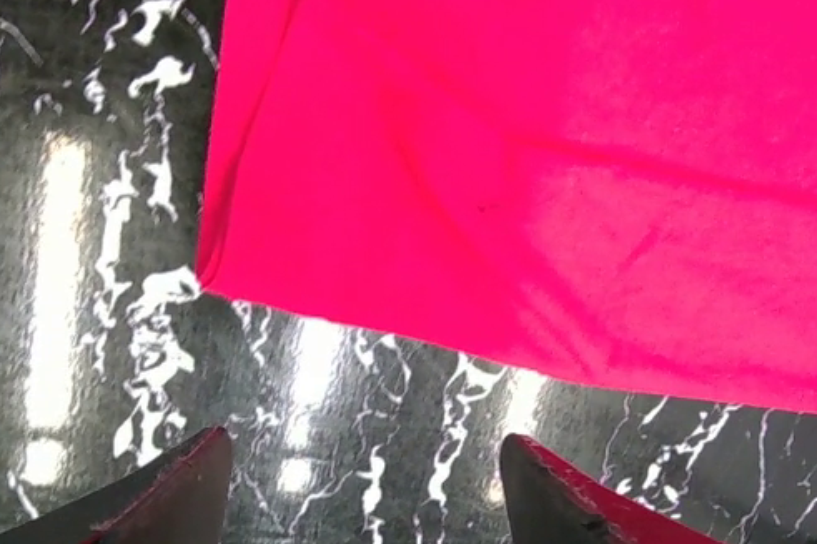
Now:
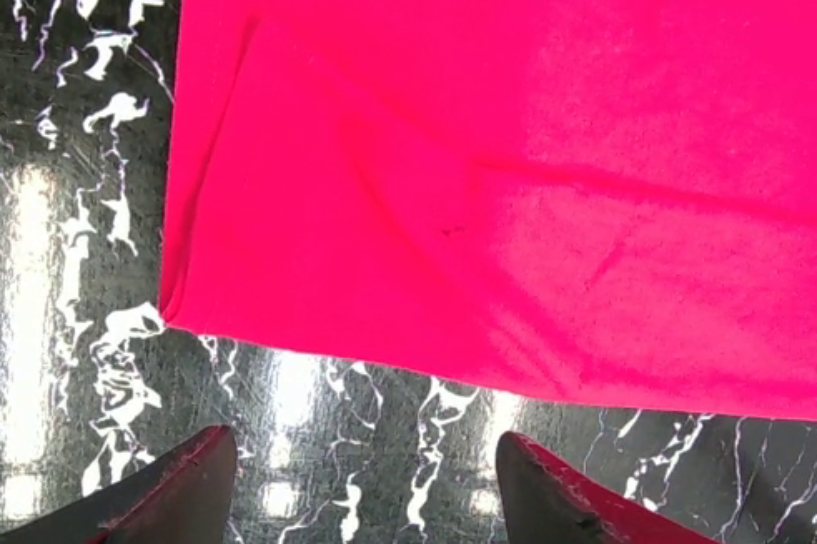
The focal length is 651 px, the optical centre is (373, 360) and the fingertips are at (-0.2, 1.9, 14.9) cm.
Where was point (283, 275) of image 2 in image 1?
[318, 245]
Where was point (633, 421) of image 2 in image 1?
[658, 408]
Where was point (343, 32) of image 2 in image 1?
[389, 4]
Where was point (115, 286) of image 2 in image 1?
[154, 250]
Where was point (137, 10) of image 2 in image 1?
out of view
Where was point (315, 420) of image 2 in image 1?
[343, 391]
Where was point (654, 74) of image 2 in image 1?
[699, 56]
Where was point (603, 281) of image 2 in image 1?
[635, 266]
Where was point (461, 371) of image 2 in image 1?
[490, 349]
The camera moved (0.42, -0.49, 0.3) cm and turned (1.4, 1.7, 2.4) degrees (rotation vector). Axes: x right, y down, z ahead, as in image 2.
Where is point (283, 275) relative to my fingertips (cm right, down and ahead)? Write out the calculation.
In image 1: (318, 245)
Lens distortion: small
Corrected for the turn = (318, 245) rotated by (-1.4, -1.7, -2.4) degrees = (294, 264)
Parallax in x = 294 - 283 = 11 px
Pixels from centre = 294 - 373 = -79 px
Depth = (focal length * move right - pixels from centre * move ahead) / parallax = (651 * 0.42 - (-79) * 0.3) / 11 = (273.42 - (-23.7)) / 11 = 297.12 / 11 = 27.0 cm
Right of the camera = (x - centre x) * depth / focal length = (283 - 373) * 27.0 / 651 = -3.7 cm
Down from the camera = (y - centre y) * depth / focal length = (275 - 360) * 27.0 / 651 = -3.5 cm
From the fingertips = (right, down, depth) - fingertips = (-3.7, -3.5, 27.0) - (-0.2, 1.9, 14.9) = (-3.5, -5.4, 12.1) cm
Between the fingers? no
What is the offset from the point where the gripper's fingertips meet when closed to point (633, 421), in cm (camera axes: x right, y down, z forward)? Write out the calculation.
In image 1: (658, 408)
Lens distortion: small
Corrected for the turn = (658, 408) rotated by (-1.4, -1.7, -2.4) degrees = (638, 412)
Parallax in y = 412 - 421 = -9 px, too small to triangulate
Depth by eye ≈ 33.9 cm
Right of the camera = (x - centre x) * depth / focal length = (633 - 373) * 33.9 / 651 = 13.5 cm
Down from the camera = (y - centre y) * depth / focal length = (421 - 360) * 33.9 / 651 = 3.2 cm
From the fingertips = (right, down, depth) - fingertips = (13.5, 3.2, 33.9) - (-0.2, 1.9, 14.9) = (13.7, 1.3, 19.0) cm
Between the fingers? no
